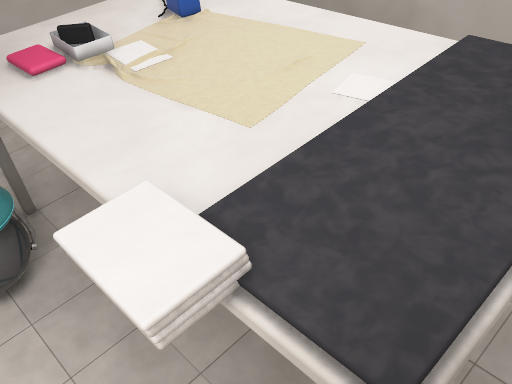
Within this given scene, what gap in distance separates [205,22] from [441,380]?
150.9 centimetres

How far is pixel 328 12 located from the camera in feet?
5.782

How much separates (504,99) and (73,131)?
1073 mm

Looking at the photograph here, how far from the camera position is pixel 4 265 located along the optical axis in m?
1.687

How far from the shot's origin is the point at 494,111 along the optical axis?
3.582ft

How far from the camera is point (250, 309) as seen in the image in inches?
30.03

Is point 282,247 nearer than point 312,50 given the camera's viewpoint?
Yes

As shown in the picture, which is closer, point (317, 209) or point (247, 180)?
point (317, 209)

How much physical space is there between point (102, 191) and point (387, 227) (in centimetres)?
60.3

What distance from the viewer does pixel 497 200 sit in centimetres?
86.2

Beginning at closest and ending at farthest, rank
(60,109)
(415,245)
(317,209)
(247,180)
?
1. (415,245)
2. (317,209)
3. (247,180)
4. (60,109)

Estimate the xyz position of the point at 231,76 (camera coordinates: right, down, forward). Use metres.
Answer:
(-0.073, -0.343, 1.413)

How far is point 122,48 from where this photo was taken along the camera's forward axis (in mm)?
1642

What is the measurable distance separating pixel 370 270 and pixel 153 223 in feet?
1.204

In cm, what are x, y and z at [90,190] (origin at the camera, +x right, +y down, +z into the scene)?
(-37.2, -0.3, 106.9)

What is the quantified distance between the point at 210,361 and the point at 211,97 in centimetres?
84.1

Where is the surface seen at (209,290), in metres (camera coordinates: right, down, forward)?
(-0.071, 0.149, 0.721)

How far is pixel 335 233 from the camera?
83.1cm

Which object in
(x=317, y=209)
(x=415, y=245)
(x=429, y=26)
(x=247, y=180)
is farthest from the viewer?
(x=429, y=26)

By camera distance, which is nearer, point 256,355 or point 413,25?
point 256,355

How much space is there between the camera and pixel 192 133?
3.889ft

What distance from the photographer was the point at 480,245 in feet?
2.568

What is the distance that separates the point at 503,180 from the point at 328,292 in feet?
1.425
